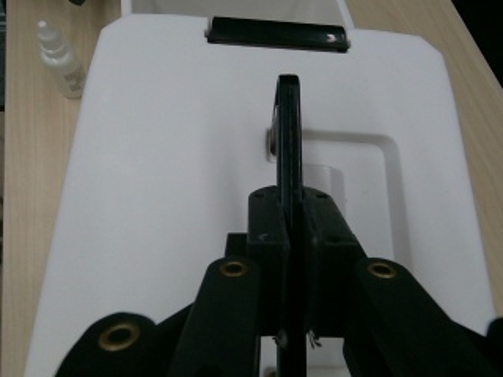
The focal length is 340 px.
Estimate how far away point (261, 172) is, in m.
0.120
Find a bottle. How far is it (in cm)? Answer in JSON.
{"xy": [57, 54], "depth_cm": 31.0}
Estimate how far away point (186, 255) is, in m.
0.102
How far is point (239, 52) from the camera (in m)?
0.143
